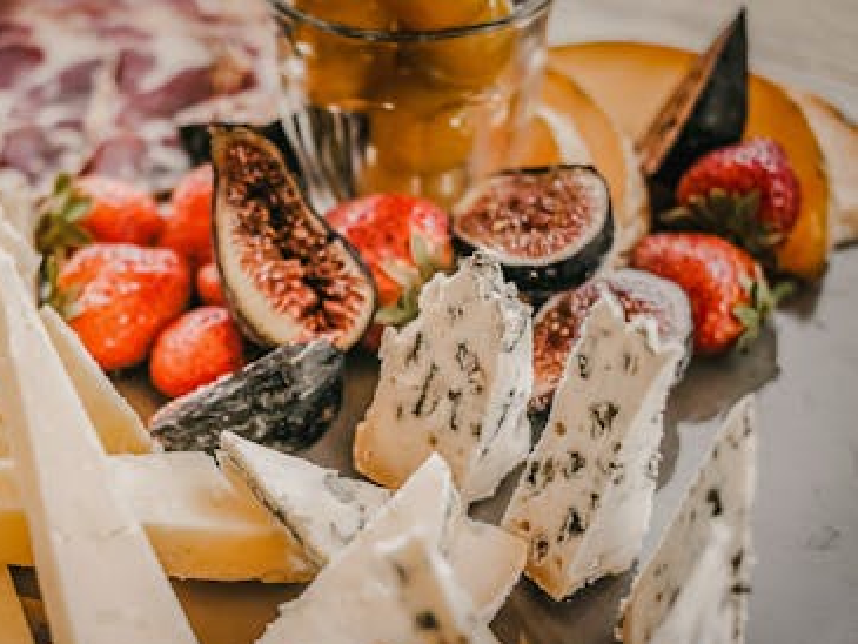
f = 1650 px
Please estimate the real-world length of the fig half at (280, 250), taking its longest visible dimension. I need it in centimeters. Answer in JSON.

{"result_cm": 5}

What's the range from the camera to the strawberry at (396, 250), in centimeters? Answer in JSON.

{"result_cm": 36}

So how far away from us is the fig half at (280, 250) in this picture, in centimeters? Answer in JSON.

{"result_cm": 35}

